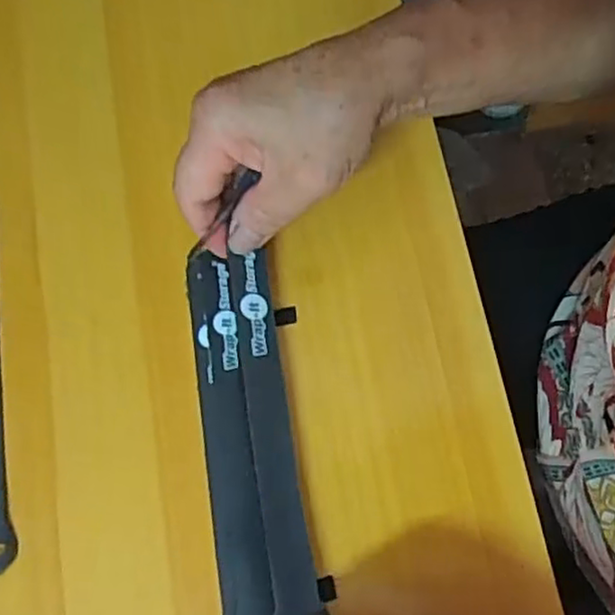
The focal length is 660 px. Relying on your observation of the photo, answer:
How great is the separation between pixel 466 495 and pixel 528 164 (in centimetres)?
52.9

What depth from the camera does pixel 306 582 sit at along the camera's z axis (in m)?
0.287

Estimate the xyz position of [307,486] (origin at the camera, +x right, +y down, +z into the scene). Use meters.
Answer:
(0.000, 0.085, 0.305)

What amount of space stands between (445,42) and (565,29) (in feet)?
0.234

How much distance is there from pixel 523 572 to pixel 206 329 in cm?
18.8

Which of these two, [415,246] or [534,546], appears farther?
[415,246]

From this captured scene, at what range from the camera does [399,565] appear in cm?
28.9

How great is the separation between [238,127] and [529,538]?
8.68 inches

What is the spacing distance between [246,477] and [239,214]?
0.122m

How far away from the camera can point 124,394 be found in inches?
13.03

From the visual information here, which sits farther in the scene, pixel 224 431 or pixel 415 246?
pixel 415 246

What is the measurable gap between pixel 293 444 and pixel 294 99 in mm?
152

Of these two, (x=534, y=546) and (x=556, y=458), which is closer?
(x=534, y=546)

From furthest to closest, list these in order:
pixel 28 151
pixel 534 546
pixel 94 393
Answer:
pixel 28 151 → pixel 94 393 → pixel 534 546

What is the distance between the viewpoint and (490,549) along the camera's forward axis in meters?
0.289

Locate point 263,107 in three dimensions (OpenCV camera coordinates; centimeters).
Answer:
(-1.7, -7.8, 27.3)

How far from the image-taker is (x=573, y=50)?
13.03 inches

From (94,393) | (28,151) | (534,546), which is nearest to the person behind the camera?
(534,546)

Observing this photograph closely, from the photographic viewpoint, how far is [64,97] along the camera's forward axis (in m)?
0.386

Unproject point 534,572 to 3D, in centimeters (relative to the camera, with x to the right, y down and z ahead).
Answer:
(10.2, 12.0, 28.3)

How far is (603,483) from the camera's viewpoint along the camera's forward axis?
0.304m

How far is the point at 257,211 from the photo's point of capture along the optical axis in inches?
11.78

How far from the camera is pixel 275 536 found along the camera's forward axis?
297 millimetres
